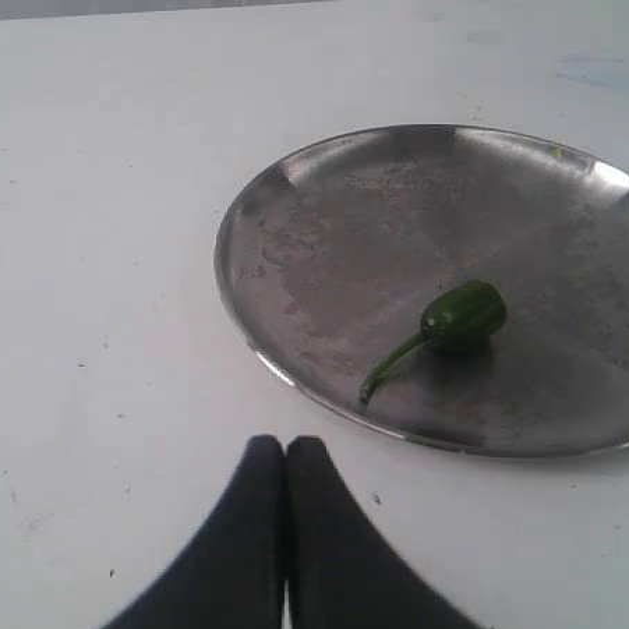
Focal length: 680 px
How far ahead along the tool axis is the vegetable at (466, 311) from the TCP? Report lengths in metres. Approximately 0.186 metres.
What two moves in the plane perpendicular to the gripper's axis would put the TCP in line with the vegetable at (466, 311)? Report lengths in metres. Move 0.084 metres to the right and 0.039 metres down.
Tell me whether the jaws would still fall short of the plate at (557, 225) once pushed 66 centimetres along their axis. No.
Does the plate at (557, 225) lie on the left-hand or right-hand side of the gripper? That's right.
